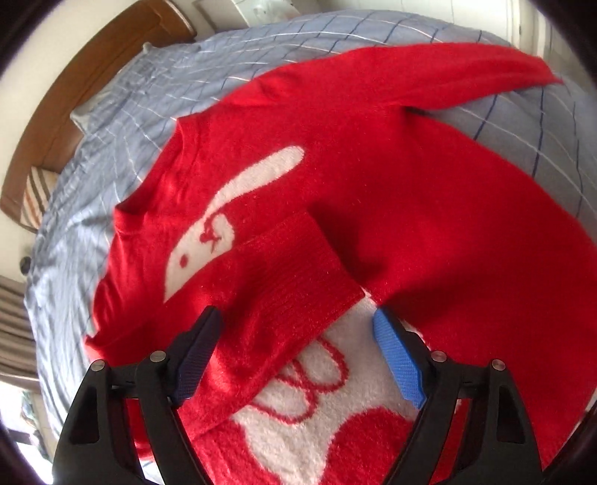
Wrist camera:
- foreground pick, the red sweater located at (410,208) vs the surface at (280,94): red sweater located at (410,208)
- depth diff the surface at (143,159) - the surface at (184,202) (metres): 0.075
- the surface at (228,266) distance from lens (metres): 0.125
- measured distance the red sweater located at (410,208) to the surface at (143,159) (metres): 0.321
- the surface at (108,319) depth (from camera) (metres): 0.174
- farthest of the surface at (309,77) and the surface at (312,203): surface at (309,77)
